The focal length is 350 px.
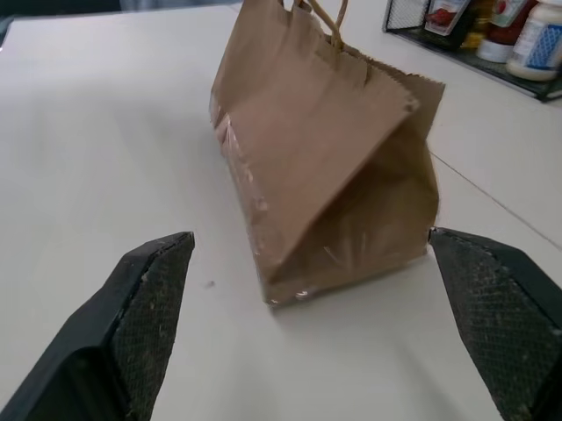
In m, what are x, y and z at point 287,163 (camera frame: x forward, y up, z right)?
(0.186, 0.025, 0.006)

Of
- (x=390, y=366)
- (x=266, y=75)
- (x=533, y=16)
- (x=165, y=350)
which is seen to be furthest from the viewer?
(x=533, y=16)

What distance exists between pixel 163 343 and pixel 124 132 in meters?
0.285

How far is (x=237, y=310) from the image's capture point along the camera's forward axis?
18.5 centimetres

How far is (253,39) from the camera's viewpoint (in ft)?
0.814

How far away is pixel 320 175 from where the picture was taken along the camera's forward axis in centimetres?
16.1

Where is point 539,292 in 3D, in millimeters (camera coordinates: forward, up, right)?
(64, -15, 49)

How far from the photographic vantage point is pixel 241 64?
258 millimetres

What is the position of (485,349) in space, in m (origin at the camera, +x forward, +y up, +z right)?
(0.076, -0.031, 0.046)

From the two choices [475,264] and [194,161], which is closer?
[475,264]

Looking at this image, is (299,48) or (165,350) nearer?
(165,350)

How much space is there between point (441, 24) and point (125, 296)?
60.6 cm

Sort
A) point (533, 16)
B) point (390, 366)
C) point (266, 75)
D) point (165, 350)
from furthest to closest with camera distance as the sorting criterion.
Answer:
point (533, 16) → point (266, 75) → point (390, 366) → point (165, 350)

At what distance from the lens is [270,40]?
23.0 centimetres

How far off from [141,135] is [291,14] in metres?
0.174

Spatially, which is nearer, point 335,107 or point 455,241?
point 455,241

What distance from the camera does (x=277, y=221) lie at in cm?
17.8

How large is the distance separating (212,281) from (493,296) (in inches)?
6.02

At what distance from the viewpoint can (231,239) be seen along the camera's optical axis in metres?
0.226

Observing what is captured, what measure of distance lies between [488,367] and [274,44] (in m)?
0.213

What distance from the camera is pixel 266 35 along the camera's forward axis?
23.5 cm

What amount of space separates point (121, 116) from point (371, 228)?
0.920 feet

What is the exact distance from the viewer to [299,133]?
185 mm
